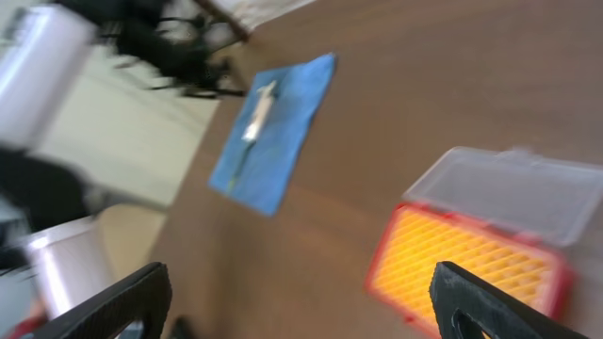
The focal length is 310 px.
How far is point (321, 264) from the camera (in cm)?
39.7
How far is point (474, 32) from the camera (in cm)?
35.7
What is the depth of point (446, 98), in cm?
35.3
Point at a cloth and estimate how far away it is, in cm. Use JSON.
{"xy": [302, 79], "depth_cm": 60.2}
